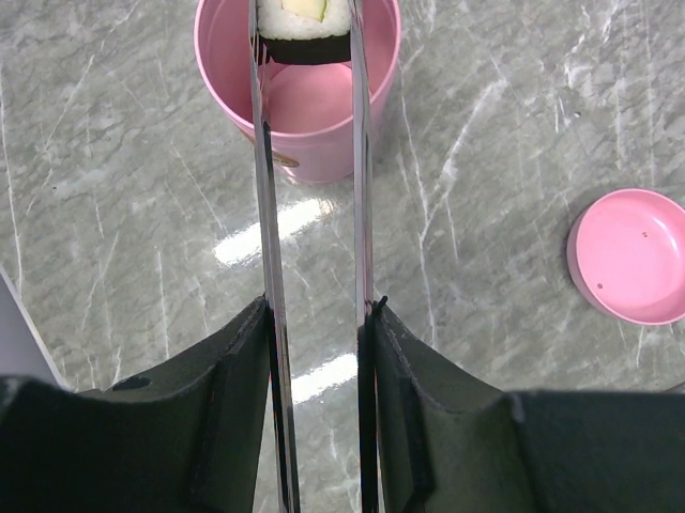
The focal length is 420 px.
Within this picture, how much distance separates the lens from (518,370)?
1.211 ft

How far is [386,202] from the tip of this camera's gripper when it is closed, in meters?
0.231

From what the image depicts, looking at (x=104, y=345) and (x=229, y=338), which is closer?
(x=229, y=338)

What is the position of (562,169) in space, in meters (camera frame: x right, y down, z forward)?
(0.193, -0.079, 0.363)

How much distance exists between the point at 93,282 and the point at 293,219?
0.616 ft

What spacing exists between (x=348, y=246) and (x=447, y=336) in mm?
118

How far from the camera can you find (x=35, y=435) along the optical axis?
3.7 centimetres

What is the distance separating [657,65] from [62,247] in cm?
54.6

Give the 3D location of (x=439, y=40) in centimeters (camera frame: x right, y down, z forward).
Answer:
(8.5, -19.0, 36.1)

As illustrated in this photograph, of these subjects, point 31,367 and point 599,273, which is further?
point 31,367

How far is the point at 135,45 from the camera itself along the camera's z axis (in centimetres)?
36.3

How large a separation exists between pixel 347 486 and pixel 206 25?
0.371 meters

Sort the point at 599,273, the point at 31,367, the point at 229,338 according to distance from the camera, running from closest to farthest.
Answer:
the point at 229,338 → the point at 599,273 → the point at 31,367

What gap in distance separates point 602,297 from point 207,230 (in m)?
0.342

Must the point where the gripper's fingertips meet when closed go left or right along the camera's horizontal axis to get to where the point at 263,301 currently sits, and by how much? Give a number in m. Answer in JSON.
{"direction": "left", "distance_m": 0.020}

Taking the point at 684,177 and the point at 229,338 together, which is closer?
the point at 229,338

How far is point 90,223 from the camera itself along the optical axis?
1.209ft

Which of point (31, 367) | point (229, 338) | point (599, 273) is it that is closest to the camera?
point (229, 338)

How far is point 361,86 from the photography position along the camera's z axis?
133mm

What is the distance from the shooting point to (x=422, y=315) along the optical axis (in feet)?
1.208

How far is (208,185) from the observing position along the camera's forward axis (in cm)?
36.6

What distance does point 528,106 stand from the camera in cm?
36.2

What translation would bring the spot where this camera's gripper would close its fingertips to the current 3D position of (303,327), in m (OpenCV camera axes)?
(-0.027, 0.043, 0.221)

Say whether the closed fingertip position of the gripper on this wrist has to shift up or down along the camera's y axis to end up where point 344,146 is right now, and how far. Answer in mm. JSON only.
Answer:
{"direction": "up", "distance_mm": 86}

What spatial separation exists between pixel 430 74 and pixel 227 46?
0.199 metres

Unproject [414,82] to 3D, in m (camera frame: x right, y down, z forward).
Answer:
(0.064, -0.153, 0.362)

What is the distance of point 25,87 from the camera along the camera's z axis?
365 millimetres
